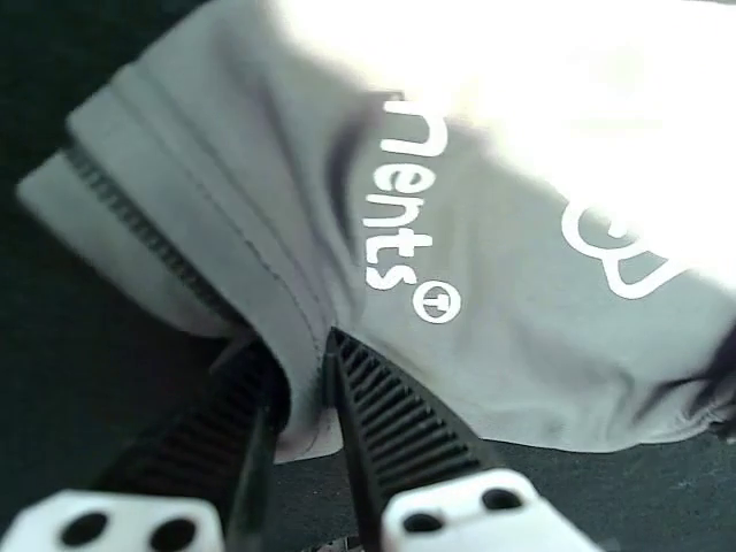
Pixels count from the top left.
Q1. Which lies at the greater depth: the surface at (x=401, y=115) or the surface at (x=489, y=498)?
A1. the surface at (x=401, y=115)

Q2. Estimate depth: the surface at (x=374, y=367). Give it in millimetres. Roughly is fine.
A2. 111 mm

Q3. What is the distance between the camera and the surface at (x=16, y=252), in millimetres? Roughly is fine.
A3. 121 mm

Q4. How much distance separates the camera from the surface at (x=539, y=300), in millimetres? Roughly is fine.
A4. 141 mm

